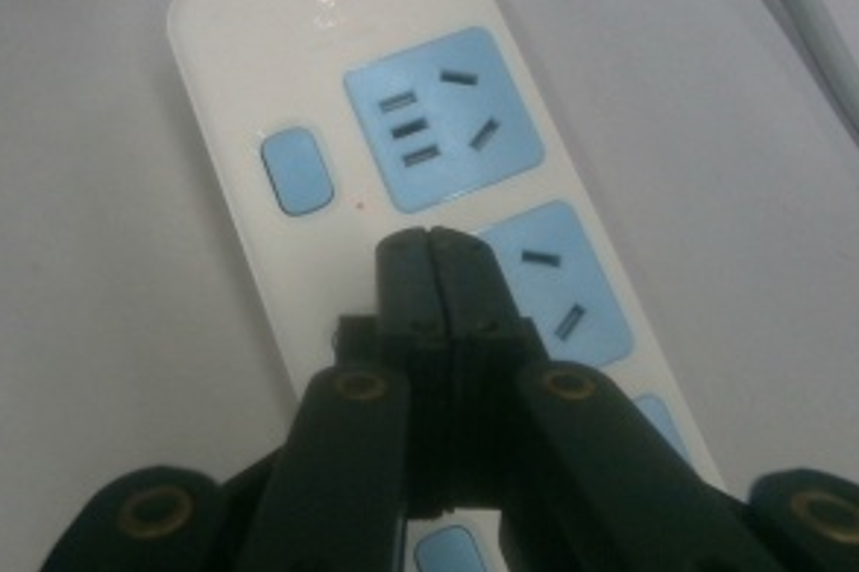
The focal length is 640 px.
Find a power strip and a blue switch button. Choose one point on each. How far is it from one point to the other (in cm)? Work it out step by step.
Power strip: at (373, 112), depth ≈ 13.3 cm
Blue switch button: at (288, 151), depth ≈ 13.1 cm
Offset across the image ≈ 1.9 cm
Depth offset = 13.3 − 13.1 = 0.2 cm
Straight-line distance = √(offset across the image² + depth offset²) = √(1.9² + 0.2²) = 1.9 cm
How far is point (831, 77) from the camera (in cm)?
17.0
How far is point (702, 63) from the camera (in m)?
0.171
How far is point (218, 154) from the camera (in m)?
0.132
